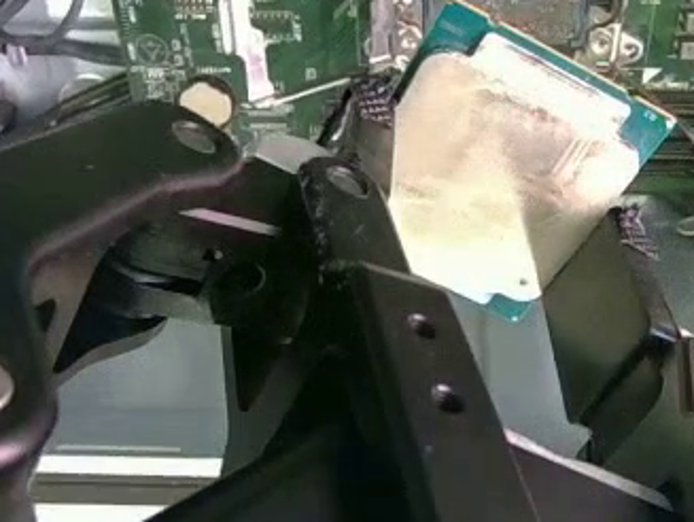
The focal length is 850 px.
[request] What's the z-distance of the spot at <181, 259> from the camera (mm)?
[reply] 106 millimeters.
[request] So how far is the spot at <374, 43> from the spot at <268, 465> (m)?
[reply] 0.250 meters.
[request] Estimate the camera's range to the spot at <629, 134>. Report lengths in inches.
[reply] 5.4 inches.
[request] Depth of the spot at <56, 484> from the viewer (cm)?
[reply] 24.1 centimeters.
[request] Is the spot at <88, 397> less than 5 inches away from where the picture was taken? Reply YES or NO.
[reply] NO.
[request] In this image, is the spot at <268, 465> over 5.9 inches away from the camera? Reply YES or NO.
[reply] NO.
